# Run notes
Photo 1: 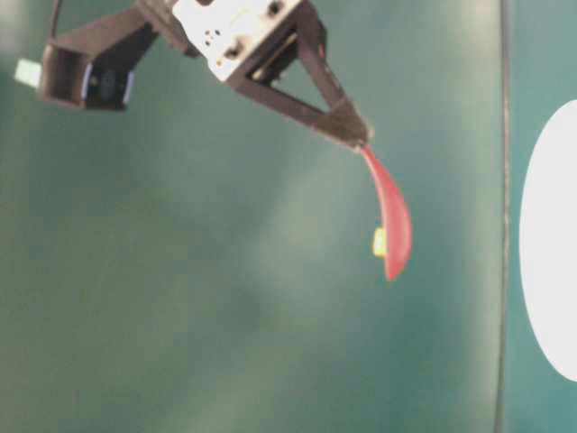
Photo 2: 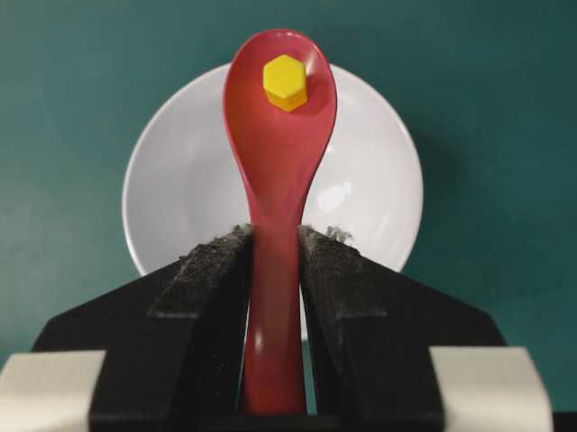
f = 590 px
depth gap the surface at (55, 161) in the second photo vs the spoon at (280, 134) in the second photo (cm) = 21.9
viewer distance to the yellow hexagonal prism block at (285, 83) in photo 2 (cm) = 17.5
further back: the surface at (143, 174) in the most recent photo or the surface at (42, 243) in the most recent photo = surface at (42, 243) in the most recent photo
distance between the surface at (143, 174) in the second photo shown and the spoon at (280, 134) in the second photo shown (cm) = 15.9
